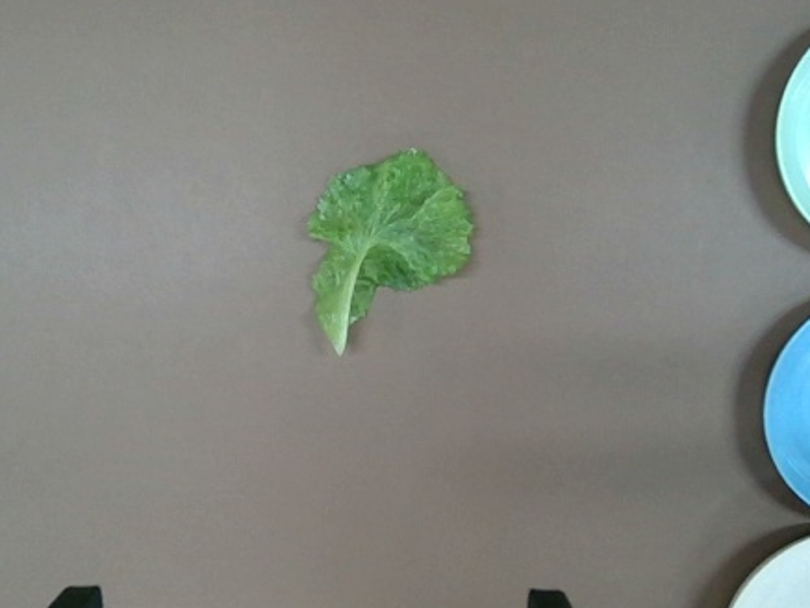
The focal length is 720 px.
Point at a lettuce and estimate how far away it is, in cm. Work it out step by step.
Position in the image: (393, 219)
Endpoints: (311, 283), (452, 184)
Size in pixels = √((452 − 311)² + (283 − 184)²) = 172 px
Actual size ≈ 14.0 cm
Distance from the camera = focal length × actual size / size in pixels = 720 × 14.0 / 172 = 58.6 cm
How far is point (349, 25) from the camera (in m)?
0.577
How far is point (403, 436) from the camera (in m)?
0.611
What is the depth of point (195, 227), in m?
0.597
